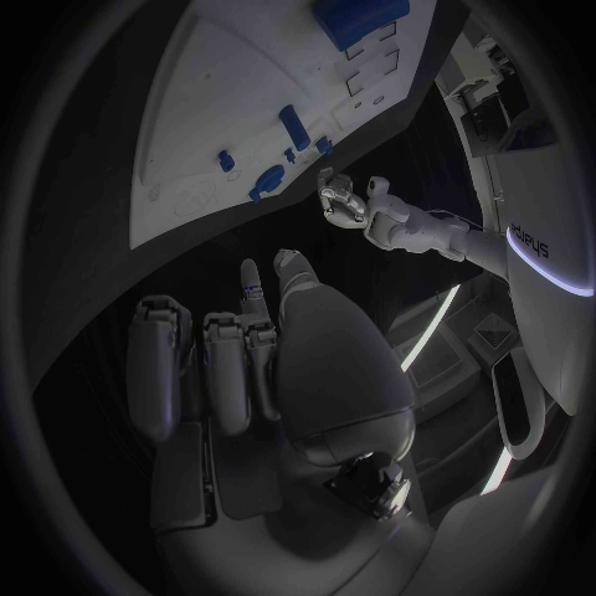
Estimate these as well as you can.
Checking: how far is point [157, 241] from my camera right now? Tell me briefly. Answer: From the lens, point [157, 241] is about 20 centimeters away.
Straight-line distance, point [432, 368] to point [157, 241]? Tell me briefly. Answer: Point [432, 368] and point [157, 241] are 245 centimeters apart.
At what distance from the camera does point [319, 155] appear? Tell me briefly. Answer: Point [319, 155] is at a depth of 35 centimeters.
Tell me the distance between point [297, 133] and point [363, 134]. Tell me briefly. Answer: Between point [297, 133] and point [363, 134], the distance is 36 centimeters.
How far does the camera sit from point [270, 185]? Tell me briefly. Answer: Point [270, 185] lies at roughly 28 centimeters from the camera.
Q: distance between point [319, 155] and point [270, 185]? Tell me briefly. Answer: Between point [319, 155] and point [270, 185], the distance is 17 centimeters.
